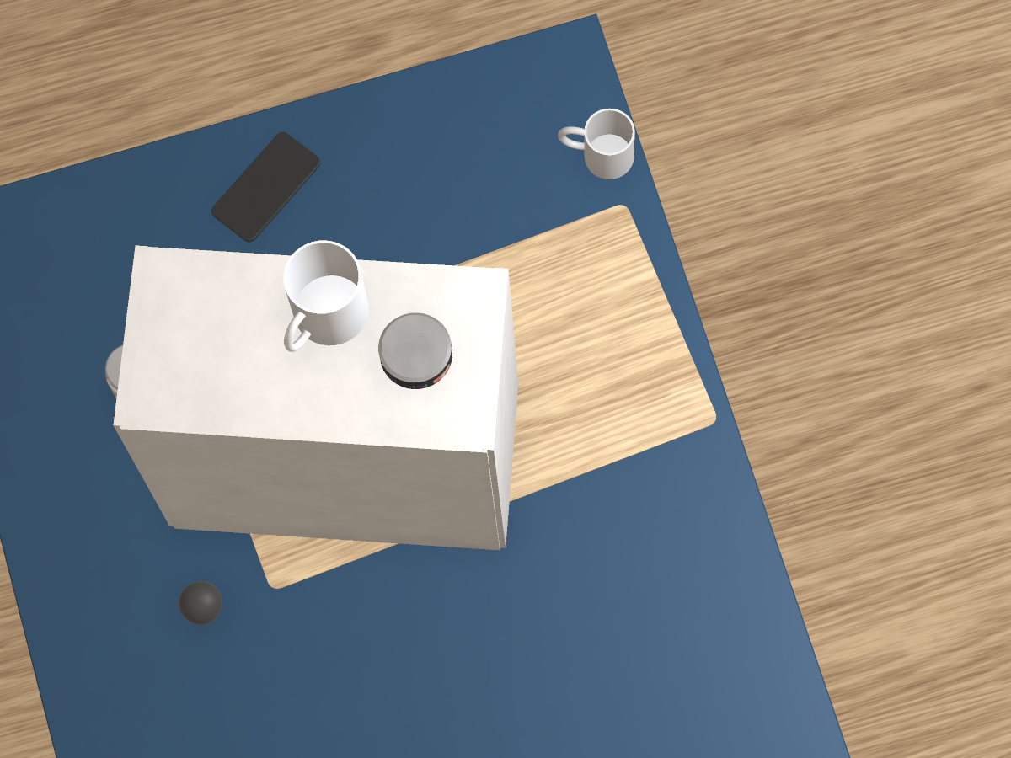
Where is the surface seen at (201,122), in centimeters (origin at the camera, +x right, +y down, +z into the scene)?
(-49.2, -41.5, 465.6)

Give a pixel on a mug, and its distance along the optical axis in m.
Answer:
(324, 295), 3.385 m

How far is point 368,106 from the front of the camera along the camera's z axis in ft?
13.00

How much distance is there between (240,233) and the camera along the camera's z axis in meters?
3.90

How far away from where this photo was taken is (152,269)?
134.08 inches

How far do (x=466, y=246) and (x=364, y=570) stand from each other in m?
0.47

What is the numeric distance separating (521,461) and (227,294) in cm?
57.5

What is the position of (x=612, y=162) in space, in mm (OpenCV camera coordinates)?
(143, -290, 3862)

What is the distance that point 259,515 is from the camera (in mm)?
3687

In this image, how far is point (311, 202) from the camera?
392.2 cm

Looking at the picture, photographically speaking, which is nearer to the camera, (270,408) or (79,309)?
(270,408)

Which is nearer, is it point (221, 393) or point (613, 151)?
point (221, 393)

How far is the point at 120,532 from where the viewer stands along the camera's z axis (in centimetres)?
378.9

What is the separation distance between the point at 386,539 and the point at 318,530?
91mm

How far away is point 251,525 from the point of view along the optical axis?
373.7 centimetres

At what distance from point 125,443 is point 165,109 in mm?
1352

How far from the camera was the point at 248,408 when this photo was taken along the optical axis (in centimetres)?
335.0

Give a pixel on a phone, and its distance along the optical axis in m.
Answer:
(265, 187), 3.922 m

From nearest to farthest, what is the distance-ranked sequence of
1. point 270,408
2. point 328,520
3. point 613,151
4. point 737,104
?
point 270,408 < point 328,520 < point 613,151 < point 737,104
